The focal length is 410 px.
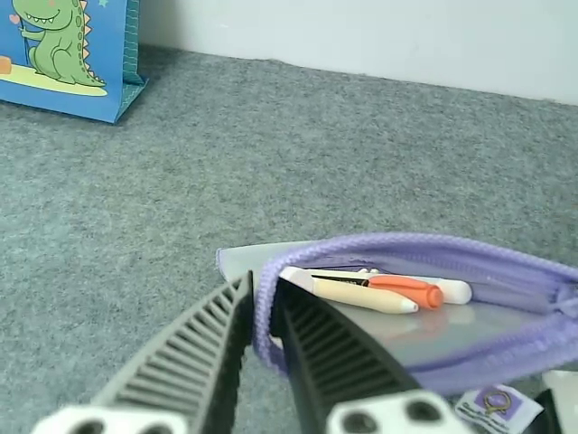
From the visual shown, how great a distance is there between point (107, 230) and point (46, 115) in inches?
6.72

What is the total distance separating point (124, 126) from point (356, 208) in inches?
9.72

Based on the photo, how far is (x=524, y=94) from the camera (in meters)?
0.475

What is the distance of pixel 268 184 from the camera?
0.375 meters

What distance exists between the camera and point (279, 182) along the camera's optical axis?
0.378m

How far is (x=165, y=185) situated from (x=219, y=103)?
125mm

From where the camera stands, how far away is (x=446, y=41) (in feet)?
1.454

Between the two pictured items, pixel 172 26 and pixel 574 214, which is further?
pixel 172 26

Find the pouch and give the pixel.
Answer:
(433, 247)

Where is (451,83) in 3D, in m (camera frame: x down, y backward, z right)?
(-0.156, -0.479, 0.192)

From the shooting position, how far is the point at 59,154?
38.7 cm

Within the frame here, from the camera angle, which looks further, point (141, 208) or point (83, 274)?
point (141, 208)

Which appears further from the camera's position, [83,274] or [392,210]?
[392,210]

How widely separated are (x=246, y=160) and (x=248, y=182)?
0.092ft

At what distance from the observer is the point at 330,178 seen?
38.3 centimetres

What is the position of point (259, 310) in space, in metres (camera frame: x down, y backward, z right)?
(0.028, -0.124, -0.008)

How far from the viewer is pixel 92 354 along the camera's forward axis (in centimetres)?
27.7

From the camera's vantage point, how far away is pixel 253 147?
403mm
